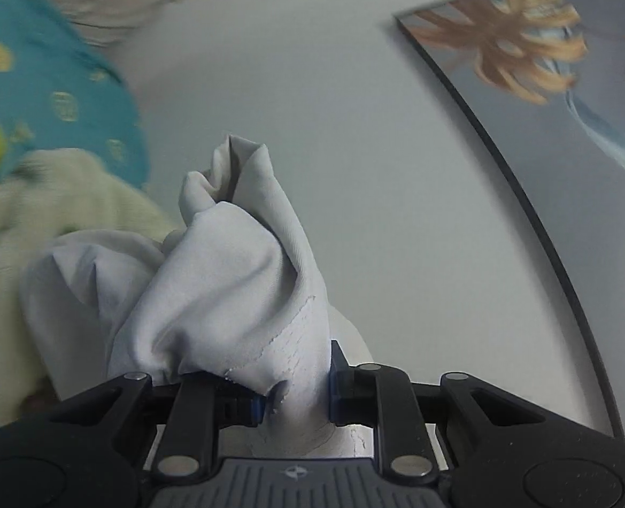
For this photo, is point (298,28) or point (317,171) closer to the camera?
Point (317,171) is nearer.
For this photo, is point (14,256) or point (596,423) closer to the camera?
Point (14,256) is nearer.
For this photo, is point (175,46) or point (481,329) closer to the camera?
Point (481,329) is nearer.
In this image, is point (21,344) over 0.2 meters away from the camera?
Yes.
Determine the distance from point (21,344) to point (317,171). [m] Roughly is fine.
Estimated: 0.67 meters.
